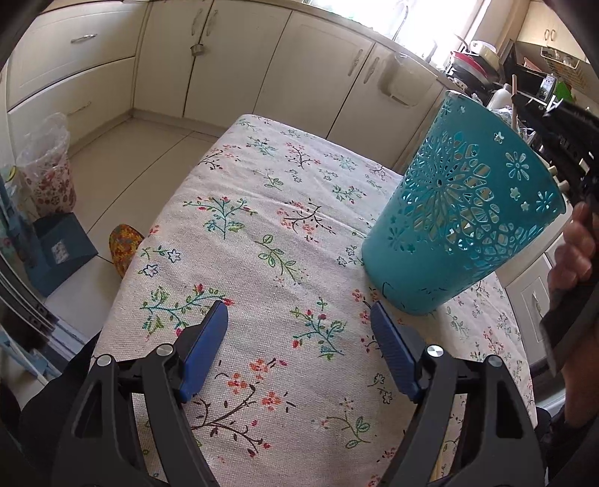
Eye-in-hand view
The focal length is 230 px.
> depth of the teal perforated utensil holder at (464, 210)
[metres] A rough figure will do. Format: JSON
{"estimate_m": 0.11}
> depth of the spot at (261, 368)
[metres] A rough figure will do. Format: JSON
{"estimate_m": 0.11}
> depth of the floral tablecloth at (262, 232)
[metres] A rough figure will do. Format: JSON
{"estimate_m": 0.17}
> depth of the spot at (321, 182)
[metres] A rough figure will do. Format: JSON
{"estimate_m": 0.26}
> depth of the spot at (151, 301)
[metres] A rough figure will do. Format: JSON
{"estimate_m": 0.11}
